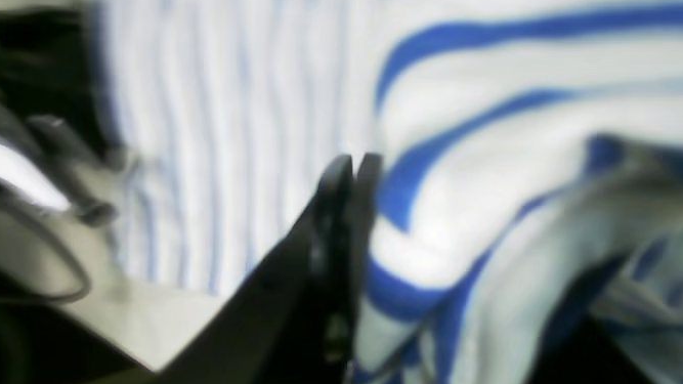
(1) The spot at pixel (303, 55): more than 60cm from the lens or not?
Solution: nope
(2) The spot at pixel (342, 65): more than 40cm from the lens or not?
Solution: nope
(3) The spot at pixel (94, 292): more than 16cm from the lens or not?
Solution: yep
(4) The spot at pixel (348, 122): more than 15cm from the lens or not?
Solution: yep
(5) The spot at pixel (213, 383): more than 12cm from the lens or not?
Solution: nope
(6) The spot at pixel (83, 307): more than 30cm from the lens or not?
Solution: yep
